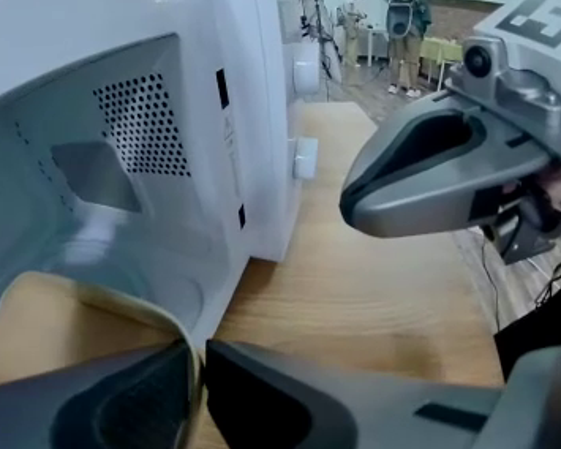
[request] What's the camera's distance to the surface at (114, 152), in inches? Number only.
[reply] 5.3
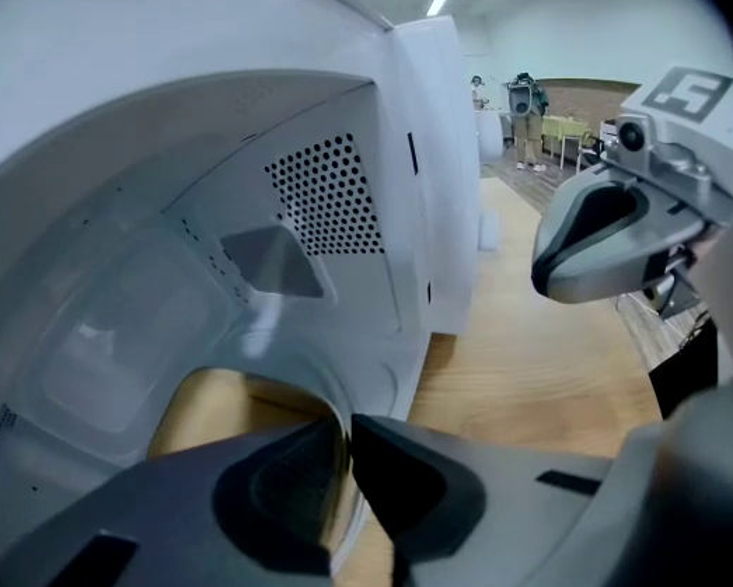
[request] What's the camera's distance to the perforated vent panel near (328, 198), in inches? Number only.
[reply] 4.1
